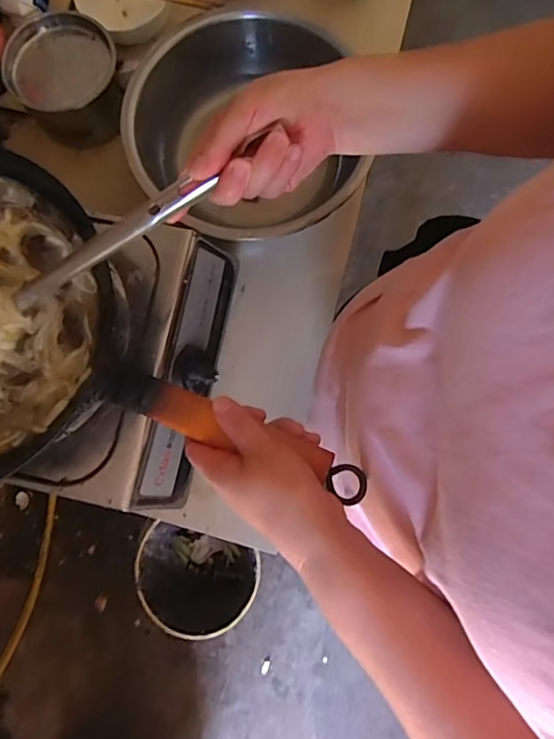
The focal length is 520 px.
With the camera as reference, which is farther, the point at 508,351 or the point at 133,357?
the point at 133,357

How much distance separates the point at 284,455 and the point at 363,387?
0.073 m

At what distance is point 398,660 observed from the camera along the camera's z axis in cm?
31.3

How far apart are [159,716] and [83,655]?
22.0cm

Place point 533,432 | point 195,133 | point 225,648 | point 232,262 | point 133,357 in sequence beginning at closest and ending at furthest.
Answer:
point 533,432
point 133,357
point 232,262
point 195,133
point 225,648

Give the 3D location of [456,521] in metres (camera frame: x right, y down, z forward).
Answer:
(0.083, 0.069, 0.260)

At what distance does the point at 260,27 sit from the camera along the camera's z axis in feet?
1.912

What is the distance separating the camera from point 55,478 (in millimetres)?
517

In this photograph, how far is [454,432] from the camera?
0.268 meters

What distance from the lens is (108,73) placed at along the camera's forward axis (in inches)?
23.06

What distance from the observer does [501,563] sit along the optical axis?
0.233 metres

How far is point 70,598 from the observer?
1272mm

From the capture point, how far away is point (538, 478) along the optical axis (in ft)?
0.737

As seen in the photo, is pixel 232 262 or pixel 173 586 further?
pixel 173 586

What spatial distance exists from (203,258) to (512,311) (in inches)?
14.96

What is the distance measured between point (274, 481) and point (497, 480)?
0.141m

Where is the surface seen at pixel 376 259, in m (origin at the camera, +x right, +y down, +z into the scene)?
(0.261, -0.299, 1.376)

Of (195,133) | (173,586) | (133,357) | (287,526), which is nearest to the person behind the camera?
(287,526)

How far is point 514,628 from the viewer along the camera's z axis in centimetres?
22.7

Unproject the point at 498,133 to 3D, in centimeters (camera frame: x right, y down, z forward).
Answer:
(15.1, -16.2, 34.9)

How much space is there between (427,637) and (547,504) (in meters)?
0.138

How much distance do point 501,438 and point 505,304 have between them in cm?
6.0

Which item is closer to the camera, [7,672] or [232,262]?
[232,262]
